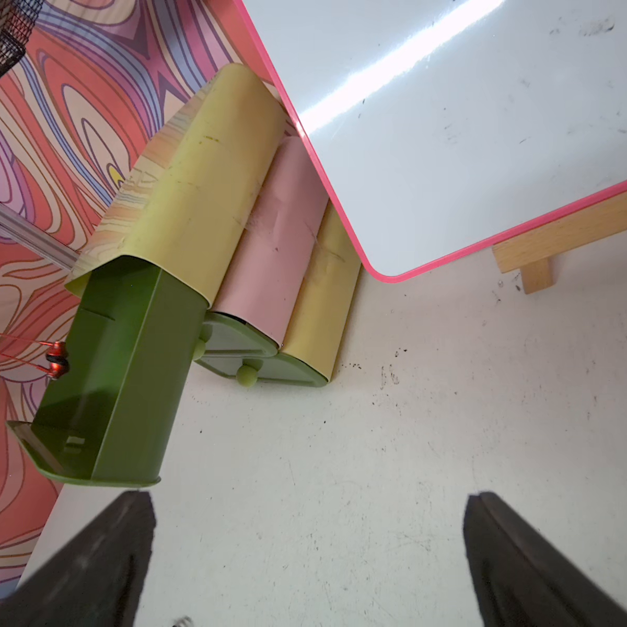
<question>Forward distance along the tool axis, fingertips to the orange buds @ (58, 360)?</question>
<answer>Approximately 23.2 centimetres.</answer>
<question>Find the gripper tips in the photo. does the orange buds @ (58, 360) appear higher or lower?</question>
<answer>Higher.</answer>
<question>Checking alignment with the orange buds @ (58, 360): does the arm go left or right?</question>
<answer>Left.</answer>
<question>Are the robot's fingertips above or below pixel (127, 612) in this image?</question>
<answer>Above.</answer>
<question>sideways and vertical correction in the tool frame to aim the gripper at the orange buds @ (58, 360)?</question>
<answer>Left: 25.9 centimetres; down: 11.0 centimetres.</answer>
